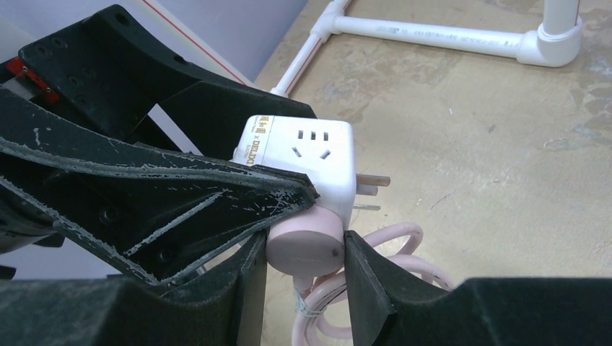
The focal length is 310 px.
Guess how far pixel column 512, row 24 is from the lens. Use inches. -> 14.8 in
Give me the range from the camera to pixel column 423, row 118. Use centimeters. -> 39.3 cm
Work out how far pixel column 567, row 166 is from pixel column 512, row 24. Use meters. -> 0.196 m
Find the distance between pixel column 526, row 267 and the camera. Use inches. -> 10.9 in
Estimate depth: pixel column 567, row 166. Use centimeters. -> 28.7 cm
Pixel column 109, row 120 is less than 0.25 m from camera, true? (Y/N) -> Y
